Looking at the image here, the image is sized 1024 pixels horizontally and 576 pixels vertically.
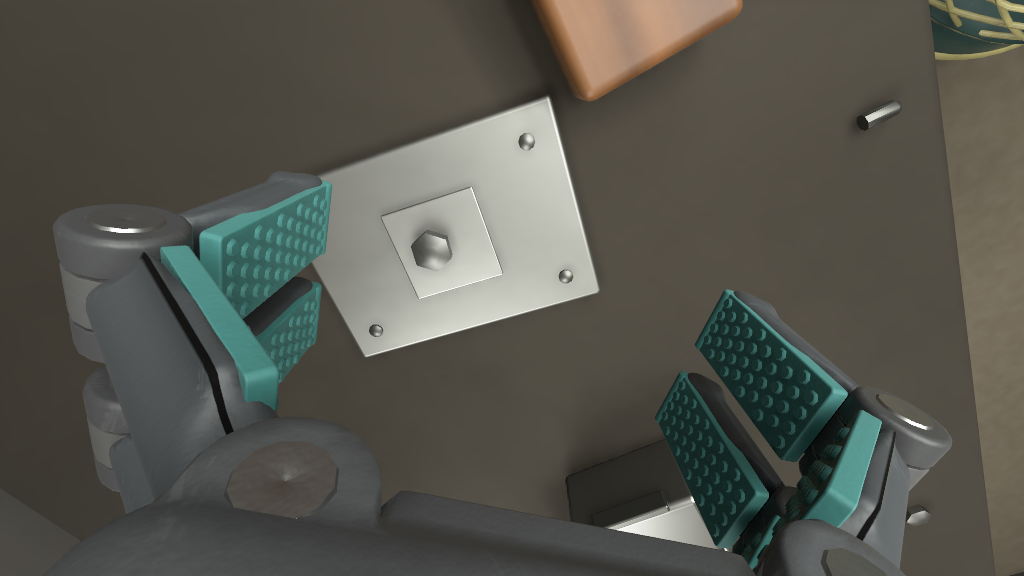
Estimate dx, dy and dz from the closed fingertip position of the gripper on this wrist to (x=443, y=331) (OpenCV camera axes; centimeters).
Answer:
(-6.0, 3.0, 24.7)

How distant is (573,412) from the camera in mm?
425

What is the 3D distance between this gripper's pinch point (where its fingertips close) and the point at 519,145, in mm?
208

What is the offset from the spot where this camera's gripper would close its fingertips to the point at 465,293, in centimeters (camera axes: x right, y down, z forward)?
(-4.0, -0.3, 23.1)

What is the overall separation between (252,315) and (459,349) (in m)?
0.296

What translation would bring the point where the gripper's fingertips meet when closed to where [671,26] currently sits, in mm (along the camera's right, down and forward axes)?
(88, -154, 111)

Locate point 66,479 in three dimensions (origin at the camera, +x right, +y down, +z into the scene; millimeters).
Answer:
(-483, 208, 468)

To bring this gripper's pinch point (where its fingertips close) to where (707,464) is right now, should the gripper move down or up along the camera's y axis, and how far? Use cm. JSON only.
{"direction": "down", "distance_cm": 3.9}

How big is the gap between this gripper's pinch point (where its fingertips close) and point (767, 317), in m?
0.067

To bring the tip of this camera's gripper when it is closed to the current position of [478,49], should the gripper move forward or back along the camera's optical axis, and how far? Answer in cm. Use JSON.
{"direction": "forward", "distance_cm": 16.0}

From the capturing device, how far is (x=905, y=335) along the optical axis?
386mm

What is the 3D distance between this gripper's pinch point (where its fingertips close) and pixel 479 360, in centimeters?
27.8

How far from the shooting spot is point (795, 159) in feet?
1.048

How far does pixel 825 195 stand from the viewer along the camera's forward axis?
331mm

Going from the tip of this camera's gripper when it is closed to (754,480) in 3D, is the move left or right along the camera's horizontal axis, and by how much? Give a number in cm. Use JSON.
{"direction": "right", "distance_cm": 5.6}

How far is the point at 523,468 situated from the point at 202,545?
0.466 meters

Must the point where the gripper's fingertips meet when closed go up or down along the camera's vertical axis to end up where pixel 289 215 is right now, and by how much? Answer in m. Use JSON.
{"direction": "up", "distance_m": 0.024}

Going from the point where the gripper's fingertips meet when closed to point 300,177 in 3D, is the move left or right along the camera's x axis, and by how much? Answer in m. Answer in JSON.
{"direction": "left", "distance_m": 0.052}

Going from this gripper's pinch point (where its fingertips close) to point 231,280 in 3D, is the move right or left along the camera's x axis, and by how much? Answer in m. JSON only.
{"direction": "left", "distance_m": 0.051}

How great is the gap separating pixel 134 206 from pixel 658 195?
1.047ft
